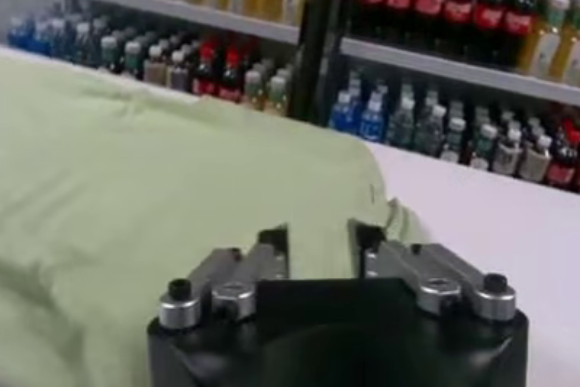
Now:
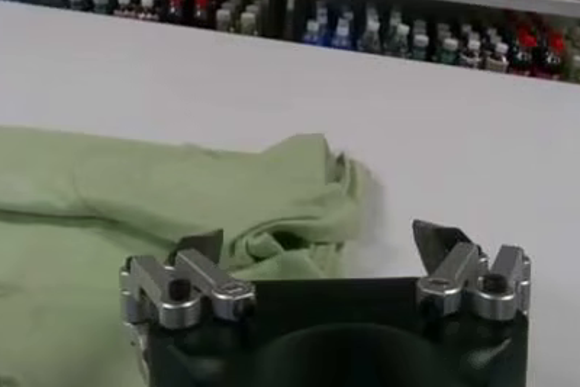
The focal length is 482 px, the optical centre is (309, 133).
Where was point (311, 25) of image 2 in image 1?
[342, 96]
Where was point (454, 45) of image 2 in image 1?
[493, 133]
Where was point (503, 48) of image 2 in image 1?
[546, 141]
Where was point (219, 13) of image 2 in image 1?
[249, 75]
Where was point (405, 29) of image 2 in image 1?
[441, 111]
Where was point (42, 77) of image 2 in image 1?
[18, 142]
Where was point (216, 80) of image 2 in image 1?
[217, 165]
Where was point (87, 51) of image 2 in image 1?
[80, 115]
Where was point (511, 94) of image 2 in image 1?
[567, 219]
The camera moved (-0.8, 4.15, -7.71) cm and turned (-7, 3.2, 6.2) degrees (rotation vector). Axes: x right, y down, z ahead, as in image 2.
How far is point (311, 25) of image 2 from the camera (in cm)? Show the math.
Same point in image 1: (342, 96)
Lens distortion: small
With the camera's turn undone = (342, 96) rotated by (7, -3.2, -6.2) degrees = (308, 34)
Parallax in y = 34 - 25 = 9 px, too small to triangulate
Estimated depth ≈ 132.0 cm
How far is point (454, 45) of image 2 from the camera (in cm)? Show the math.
Same point in image 1: (493, 133)
Lens distortion: small
With the camera's turn undone = (493, 133) rotated by (7, -3.2, -6.2) degrees = (460, 56)
Parallax in y = 56 - 45 = 11 px
Pixels from centre = 56 - 133 = -77 px
Depth = (focal length * move down - pixels from centre * move ahead) / parallax = (482 * 4.15 - (-77) * (-7.71)) / 11 = (2000.3 - 593.67) / 11 = 1406.63 / 11 = 127.9 cm
